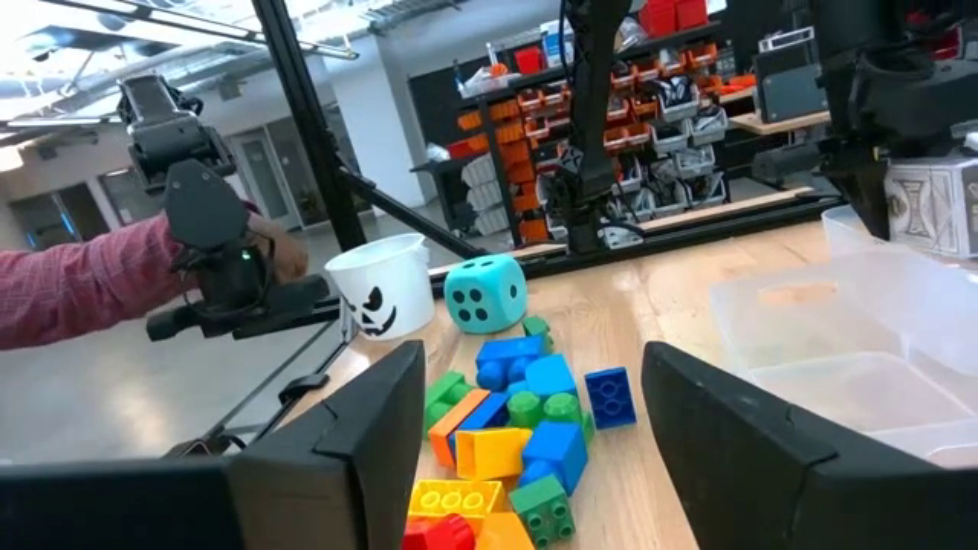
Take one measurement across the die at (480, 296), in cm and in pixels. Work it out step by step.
Real size ≈ 10.4 cm
Edges: (446, 305), (524, 285)
Size in the image = √((524 - 446)² + (305 - 285)²) = 81 px
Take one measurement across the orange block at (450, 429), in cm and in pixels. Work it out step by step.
Real size ≈ 6.1 cm
Edges: (437, 457), (469, 391)
Size in the image = √((469 - 437)² + (457 - 391)²) = 73 px
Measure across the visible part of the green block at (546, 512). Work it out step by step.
Real size ≈ 2.9 cm
Edges: (522, 523), (567, 503)
Size in the image = √((567 - 522)² + (523 - 503)²) = 49 px
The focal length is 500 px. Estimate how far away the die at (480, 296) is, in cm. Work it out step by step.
Depth = focal length × real size / size in the image = 500 × 10.4 / 81 = 64.2 cm
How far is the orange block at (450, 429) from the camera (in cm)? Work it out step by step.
Depth = focal length × real size / size in the image = 500 × 6.1 / 73 = 41.8 cm
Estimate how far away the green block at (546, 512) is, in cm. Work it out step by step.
Depth = focal length × real size / size in the image = 500 × 2.9 / 49 = 29.6 cm
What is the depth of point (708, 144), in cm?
210.1
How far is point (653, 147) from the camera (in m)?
2.282
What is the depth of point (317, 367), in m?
0.706
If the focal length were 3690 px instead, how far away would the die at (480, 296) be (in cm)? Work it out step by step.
Depth = focal length × real size / size in the image = 3690 × 10.4 / 81 = 473.8 cm
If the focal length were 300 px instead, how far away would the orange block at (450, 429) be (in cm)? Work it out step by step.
Depth = focal length × real size / size in the image = 300 × 6.1 / 73 = 25.1 cm
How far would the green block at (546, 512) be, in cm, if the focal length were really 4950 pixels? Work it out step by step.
Depth = focal length × real size / size in the image = 4950 × 2.9 / 49 = 293.0 cm
